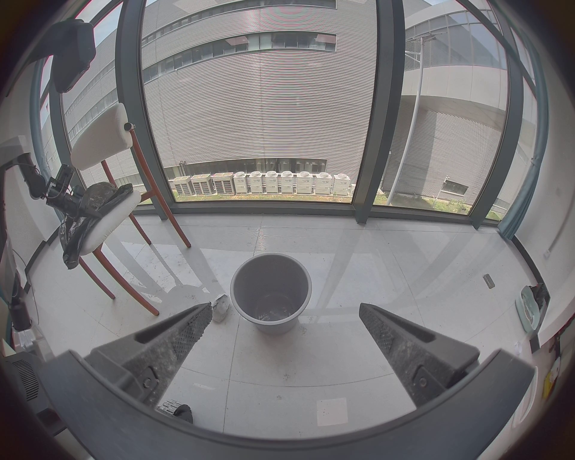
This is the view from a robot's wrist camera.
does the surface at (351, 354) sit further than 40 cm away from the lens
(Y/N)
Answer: N.
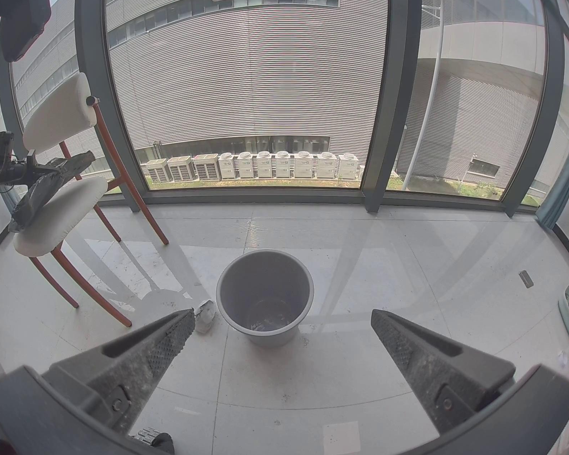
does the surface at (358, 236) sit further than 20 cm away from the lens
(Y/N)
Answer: Y.
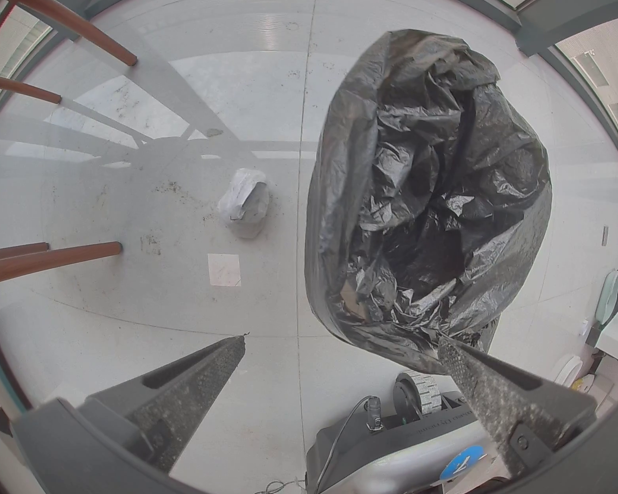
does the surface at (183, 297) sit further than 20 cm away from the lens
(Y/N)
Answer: Y.
